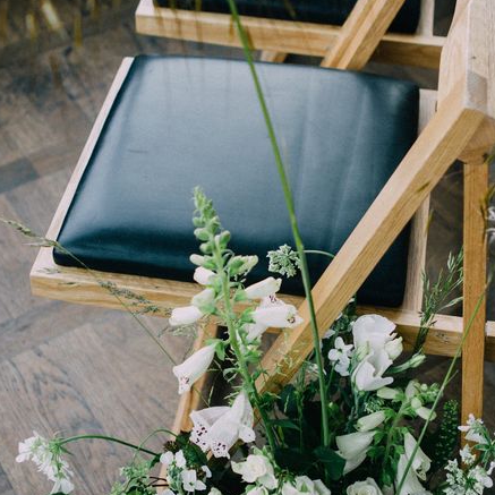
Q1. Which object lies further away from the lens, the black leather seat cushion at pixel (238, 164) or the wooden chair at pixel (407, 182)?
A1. The black leather seat cushion

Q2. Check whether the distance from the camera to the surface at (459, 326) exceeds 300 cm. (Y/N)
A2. N

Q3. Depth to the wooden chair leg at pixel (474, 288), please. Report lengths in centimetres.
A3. About 138 cm

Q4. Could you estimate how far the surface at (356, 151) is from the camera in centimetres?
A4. About 156 cm

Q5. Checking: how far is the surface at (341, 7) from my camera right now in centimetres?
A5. About 178 cm

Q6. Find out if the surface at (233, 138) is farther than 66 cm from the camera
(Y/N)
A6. Y

